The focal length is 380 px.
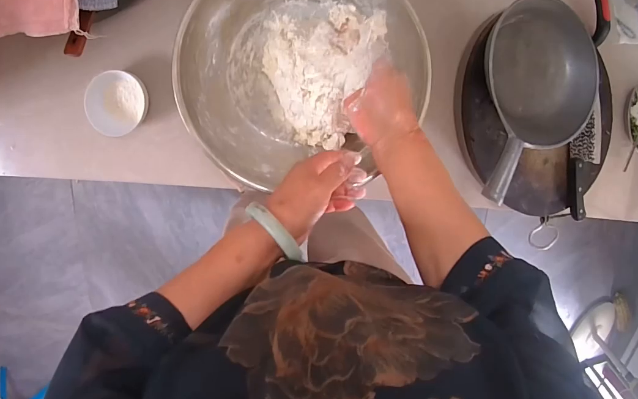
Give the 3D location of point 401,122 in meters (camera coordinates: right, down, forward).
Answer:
(0.081, -0.073, 0.354)

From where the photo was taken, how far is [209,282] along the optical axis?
33.1 centimetres

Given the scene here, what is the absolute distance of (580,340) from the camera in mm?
1531

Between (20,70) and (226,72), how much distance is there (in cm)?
34.1

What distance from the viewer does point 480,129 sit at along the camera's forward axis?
1.636ft

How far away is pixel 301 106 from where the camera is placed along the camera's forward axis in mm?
463

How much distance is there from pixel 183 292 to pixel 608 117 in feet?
2.31

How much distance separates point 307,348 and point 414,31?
15.04 inches

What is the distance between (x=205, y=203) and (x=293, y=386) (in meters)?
1.11

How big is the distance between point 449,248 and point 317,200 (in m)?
0.14

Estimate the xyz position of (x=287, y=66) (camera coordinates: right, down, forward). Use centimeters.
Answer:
(-3.6, -16.3, 44.3)

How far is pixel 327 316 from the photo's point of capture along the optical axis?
0.25 m

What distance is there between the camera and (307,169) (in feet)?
1.29

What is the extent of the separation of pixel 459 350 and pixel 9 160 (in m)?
0.69

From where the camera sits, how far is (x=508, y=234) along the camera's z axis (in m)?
1.32

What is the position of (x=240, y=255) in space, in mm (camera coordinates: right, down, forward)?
(-72, 52, 341)

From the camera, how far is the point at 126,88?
461 millimetres

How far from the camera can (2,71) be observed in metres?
0.42
